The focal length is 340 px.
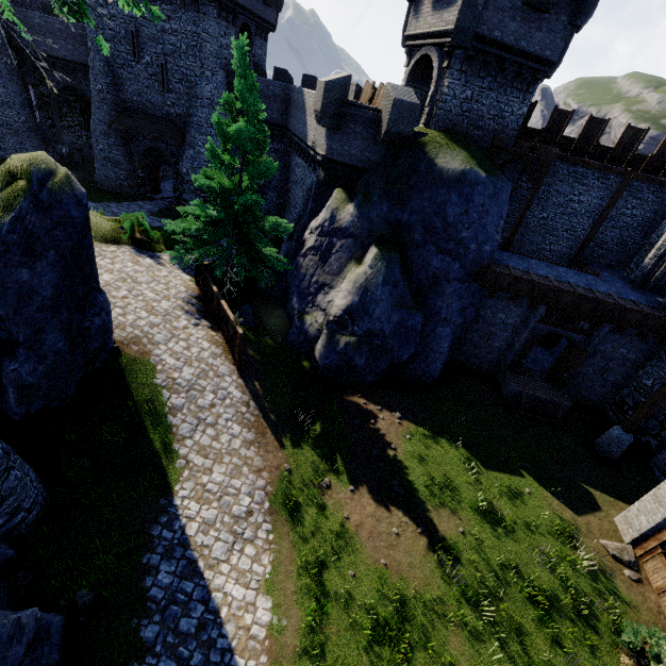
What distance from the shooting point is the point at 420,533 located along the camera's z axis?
1129 centimetres

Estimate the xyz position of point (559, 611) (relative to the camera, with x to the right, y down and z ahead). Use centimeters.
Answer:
(673, 829, 1018)

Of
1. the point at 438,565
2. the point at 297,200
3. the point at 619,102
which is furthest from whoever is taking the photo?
the point at 619,102

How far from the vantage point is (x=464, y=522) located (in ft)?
38.4

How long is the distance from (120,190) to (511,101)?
30.0 metres

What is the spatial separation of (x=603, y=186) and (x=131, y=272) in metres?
25.5

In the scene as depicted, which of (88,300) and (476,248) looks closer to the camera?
(88,300)

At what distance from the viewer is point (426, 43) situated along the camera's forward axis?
53.4 ft

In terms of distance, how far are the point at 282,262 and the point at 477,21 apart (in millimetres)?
12908

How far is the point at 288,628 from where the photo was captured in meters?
8.68

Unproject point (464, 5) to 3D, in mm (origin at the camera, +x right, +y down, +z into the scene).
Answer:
(5289, -13186, 13677)

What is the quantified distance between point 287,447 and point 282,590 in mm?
4364

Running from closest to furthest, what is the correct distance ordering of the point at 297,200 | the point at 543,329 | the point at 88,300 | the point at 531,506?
the point at 88,300
the point at 531,506
the point at 543,329
the point at 297,200

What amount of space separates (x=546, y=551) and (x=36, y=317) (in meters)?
15.9

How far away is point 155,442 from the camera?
445 inches

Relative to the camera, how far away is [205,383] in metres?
13.0

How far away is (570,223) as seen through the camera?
20484mm

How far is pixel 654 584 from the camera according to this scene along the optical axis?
1125 cm

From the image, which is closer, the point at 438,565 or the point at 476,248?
the point at 438,565

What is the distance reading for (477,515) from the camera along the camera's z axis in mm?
12032

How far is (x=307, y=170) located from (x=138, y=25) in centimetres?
1626

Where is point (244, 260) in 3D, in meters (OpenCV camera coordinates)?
(-4.02, -3.30, 15.39)

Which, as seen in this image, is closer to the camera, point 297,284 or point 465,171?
point 465,171
